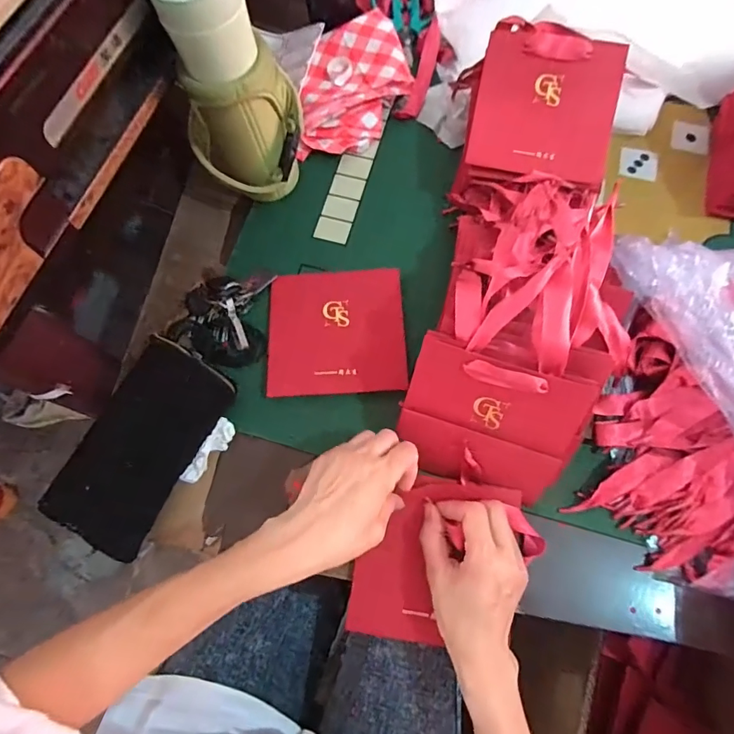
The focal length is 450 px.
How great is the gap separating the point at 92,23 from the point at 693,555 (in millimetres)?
628

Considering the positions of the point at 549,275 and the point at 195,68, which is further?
the point at 195,68

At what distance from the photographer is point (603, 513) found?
1.350 ft

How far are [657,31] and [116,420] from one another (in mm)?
741

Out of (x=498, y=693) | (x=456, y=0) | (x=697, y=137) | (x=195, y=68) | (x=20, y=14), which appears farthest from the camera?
(x=456, y=0)

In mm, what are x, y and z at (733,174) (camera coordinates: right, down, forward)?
(397, -208, 489)

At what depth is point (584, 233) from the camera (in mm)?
350

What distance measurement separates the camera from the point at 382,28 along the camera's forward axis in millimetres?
562

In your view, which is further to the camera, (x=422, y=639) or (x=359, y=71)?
(x=359, y=71)

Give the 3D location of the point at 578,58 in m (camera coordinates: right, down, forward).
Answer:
(0.214, -0.312, 0.458)

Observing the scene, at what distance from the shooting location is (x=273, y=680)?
0.465m

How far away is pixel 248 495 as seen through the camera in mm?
444

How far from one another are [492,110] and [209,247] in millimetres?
350

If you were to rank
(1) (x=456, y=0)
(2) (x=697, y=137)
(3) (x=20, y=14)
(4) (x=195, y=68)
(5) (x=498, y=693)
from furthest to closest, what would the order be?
(1) (x=456, y=0) → (2) (x=697, y=137) → (4) (x=195, y=68) → (5) (x=498, y=693) → (3) (x=20, y=14)

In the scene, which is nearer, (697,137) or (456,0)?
(697,137)

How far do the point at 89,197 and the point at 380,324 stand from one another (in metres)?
0.277

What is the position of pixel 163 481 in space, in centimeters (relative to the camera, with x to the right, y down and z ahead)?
(-19.1, 10.8, 42.5)

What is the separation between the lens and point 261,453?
0.456m

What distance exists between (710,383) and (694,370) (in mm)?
15

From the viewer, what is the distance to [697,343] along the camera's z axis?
0.373 metres

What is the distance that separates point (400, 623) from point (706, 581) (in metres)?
0.257

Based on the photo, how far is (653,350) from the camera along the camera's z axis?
1.343 feet

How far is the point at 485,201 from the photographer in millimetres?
486
